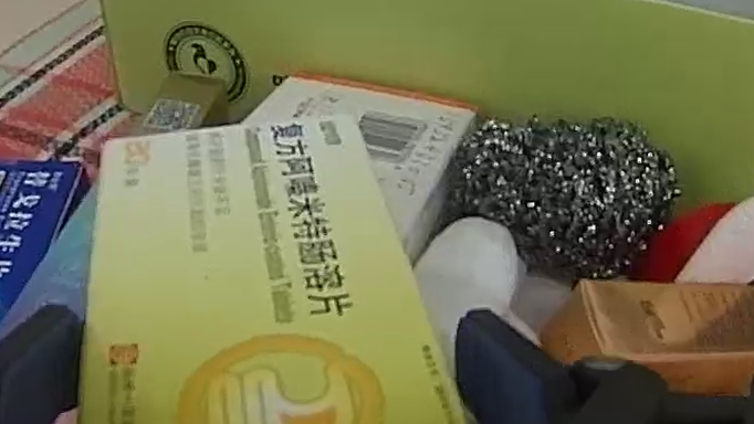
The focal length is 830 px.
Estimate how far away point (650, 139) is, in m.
0.227
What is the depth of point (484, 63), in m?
0.245
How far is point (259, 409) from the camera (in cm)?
11.8
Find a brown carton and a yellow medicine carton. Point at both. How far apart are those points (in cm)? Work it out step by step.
Brown carton: pixel (701, 335), depth ≈ 18.0 cm
Yellow medicine carton: pixel (264, 390), depth ≈ 12.1 cm
Gap across the image ≈ 11.0 cm
Depth gap = 18.0 − 12.1 = 5.9 cm
Straight-line distance = √(gap across the image² + depth gap²) = √(11.0² + 5.9²) = 12.5 cm
